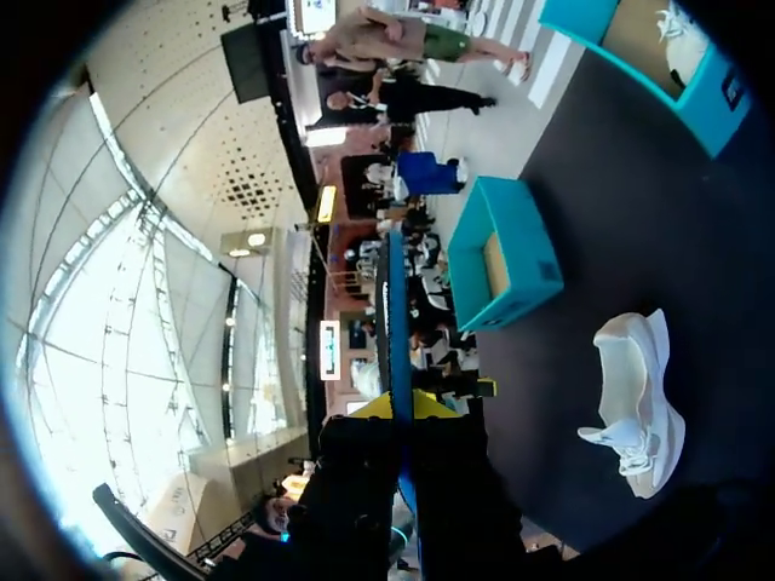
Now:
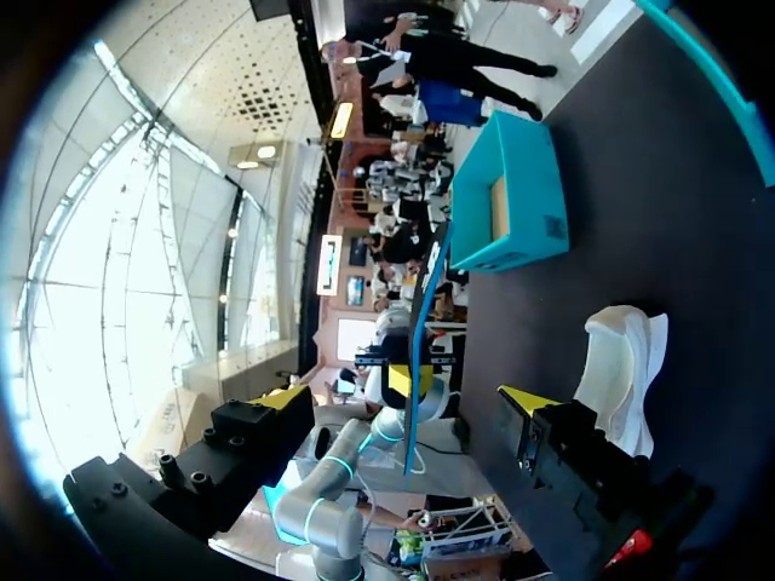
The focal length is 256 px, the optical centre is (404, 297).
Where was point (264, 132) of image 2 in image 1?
[253, 219]
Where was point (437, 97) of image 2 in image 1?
[415, 170]
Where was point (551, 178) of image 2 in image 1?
[536, 227]
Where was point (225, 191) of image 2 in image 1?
[220, 280]
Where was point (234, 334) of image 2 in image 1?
[240, 422]
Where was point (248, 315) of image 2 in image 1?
[253, 403]
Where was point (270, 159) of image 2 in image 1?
[261, 246]
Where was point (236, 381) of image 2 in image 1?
[247, 468]
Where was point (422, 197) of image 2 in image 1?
[413, 272]
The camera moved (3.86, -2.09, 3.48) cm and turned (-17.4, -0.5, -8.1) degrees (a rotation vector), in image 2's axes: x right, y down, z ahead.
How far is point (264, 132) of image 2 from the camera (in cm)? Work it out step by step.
Same point in image 1: (253, 219)
Lens distortion: too large to triangulate
Depth ≈ 476.6 cm
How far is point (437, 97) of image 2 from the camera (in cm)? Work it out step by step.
Same point in image 1: (415, 170)
Lens distortion: too large to triangulate
Depth ≈ 223.7 cm
